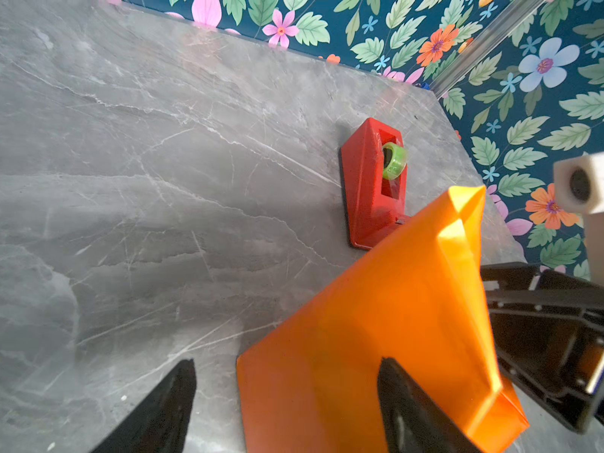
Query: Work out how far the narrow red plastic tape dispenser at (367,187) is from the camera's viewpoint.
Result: about 31.6 cm
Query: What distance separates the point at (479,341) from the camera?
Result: about 8.1 cm
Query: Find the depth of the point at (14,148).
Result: about 19.5 cm
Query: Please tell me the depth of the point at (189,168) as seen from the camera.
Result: about 26.1 cm
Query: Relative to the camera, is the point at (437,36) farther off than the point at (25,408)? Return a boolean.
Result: true
